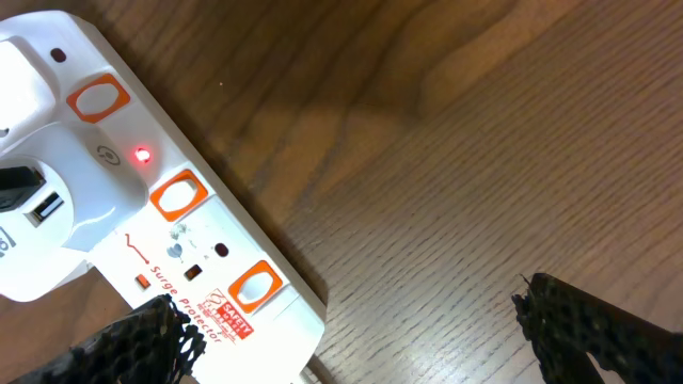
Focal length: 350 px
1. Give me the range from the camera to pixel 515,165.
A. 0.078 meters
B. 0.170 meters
B.
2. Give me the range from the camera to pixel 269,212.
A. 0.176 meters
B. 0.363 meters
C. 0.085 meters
A.
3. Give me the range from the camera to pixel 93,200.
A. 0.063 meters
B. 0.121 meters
B.
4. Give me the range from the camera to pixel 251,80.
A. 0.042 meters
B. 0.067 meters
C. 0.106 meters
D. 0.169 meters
D.
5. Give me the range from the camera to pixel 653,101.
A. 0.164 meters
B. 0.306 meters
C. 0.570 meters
A.
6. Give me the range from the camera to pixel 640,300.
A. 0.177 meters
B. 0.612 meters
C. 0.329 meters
A.
